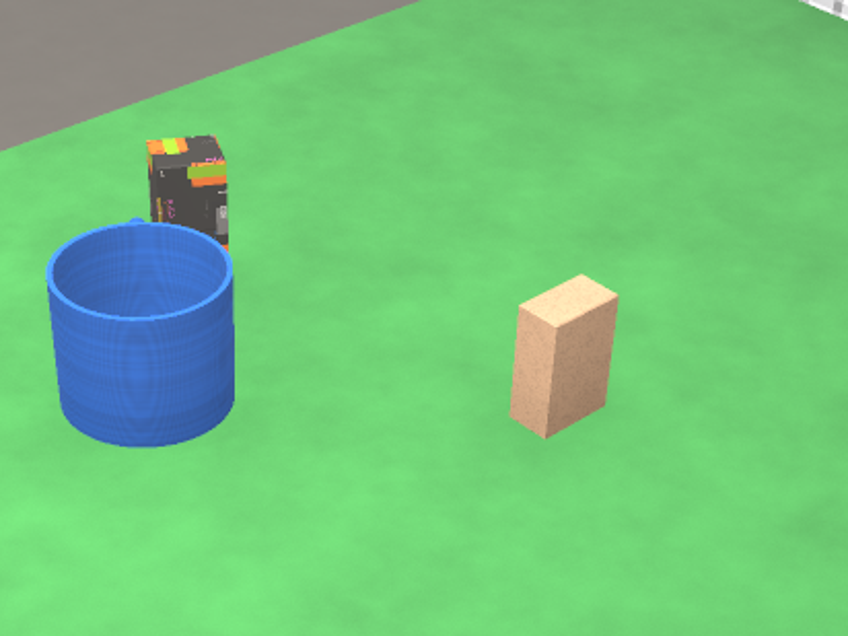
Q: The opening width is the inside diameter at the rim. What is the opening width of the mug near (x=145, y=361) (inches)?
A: 3.4 in
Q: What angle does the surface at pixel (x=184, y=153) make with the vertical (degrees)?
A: 90°
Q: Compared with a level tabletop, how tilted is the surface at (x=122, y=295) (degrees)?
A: 90°
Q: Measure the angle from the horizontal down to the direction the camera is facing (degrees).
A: 33°
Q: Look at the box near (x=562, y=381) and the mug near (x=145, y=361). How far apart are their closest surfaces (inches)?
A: 5.6 in
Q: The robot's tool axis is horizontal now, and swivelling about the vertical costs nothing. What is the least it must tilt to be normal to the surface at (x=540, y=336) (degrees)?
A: 0°
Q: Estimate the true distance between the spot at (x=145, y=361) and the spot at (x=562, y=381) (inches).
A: 8.2 in
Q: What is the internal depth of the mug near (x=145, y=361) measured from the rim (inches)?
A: 2.8 in
